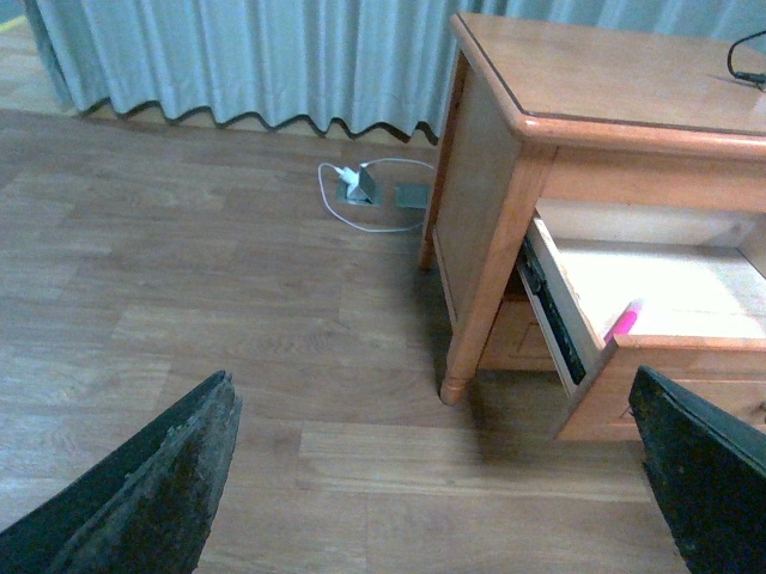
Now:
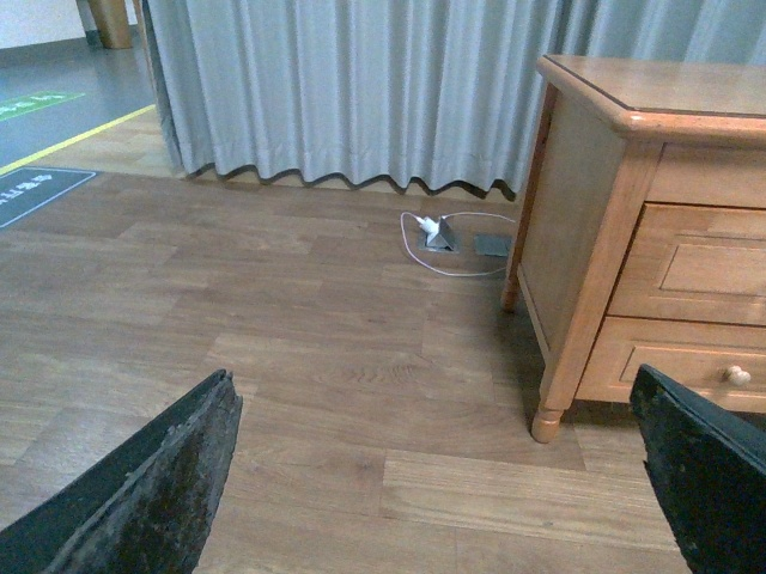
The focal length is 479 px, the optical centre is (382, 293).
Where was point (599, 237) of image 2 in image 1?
[496, 231]
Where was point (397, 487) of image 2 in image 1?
[313, 458]
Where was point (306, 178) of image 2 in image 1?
[218, 119]
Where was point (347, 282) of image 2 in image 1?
[263, 242]
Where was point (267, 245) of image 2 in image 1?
[176, 200]
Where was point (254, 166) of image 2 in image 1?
[157, 103]
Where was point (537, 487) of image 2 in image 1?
[443, 448]
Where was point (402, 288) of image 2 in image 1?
[320, 247]
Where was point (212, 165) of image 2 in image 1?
[107, 101]
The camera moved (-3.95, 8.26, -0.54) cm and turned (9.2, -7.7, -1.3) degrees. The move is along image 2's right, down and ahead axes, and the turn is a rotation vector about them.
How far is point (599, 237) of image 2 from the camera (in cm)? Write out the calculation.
Same point in image 1: (496, 231)
Lens distortion: small
Corrected for the turn = (496, 231) rotated by (-9.2, 7.7, 1.3) degrees = (566, 311)
Parallax in y = 311 − 237 = 74 px
Pixels from centre = 311 − 293 = 18 px
Depth = (focal length × move down − pixels from centre × move ahead) ÷ parallax = (479 × 8.26 − 18 × (-0.54)) ÷ 74 = (3956.54 − (-9.72)) ÷ 74 = 3966.26 ÷ 74 = 53.6 cm
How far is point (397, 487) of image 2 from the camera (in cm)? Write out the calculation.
Same point in image 1: (313, 458)
Lens distortion: small
Corrected for the turn = (313, 458) rotated by (-9.2, 7.7, 1.3) degrees = (371, 546)
Parallax in y = 546 − 487 = 59 px
Pixels from centre = 546 − 293 = 253 px
Depth = (focal length × move down − pixels from centre × move ahead) ÷ parallax = (479 × 8.26 − 253 × (-0.54)) ÷ 59 = (3956.54 − (-136.62)) ÷ 59 = 4093.16 ÷ 59 = 69.4 cm
